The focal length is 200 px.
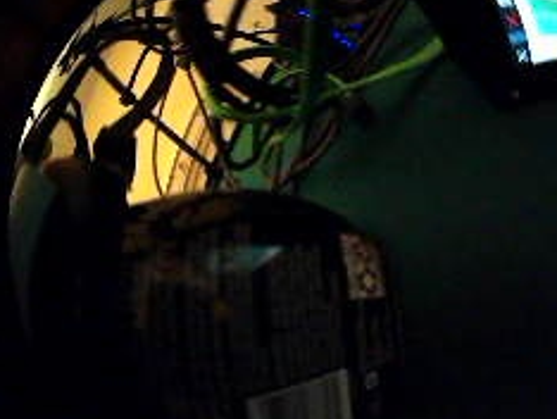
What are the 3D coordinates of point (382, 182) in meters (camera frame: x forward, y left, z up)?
(0.105, -0.062, 0.017)

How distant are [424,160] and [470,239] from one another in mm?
48

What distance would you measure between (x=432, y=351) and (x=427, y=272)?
39 mm

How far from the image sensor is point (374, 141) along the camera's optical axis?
11.7cm

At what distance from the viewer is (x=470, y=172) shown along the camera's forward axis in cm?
5.6

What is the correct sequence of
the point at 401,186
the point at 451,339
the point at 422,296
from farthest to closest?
1. the point at 401,186
2. the point at 422,296
3. the point at 451,339

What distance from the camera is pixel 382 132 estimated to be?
11.2 cm

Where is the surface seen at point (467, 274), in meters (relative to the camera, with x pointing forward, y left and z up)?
(0.049, -0.074, -0.027)

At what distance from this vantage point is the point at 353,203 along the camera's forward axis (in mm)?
125

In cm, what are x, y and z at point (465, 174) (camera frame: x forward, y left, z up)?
(5.8, -8.2, 1.7)

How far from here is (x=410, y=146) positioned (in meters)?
0.089

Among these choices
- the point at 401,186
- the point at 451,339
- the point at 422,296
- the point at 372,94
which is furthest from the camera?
the point at 372,94

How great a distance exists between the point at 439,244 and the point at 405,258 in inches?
0.78

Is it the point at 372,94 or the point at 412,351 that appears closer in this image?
the point at 412,351

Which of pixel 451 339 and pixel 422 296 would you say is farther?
pixel 422 296

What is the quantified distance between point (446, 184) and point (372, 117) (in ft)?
0.266

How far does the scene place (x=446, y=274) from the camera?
0.058 meters

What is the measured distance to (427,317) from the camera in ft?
0.196

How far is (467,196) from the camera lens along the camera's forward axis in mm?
56

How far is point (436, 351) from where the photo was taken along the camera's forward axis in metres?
0.049

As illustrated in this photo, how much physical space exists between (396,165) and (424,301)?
0.252 feet
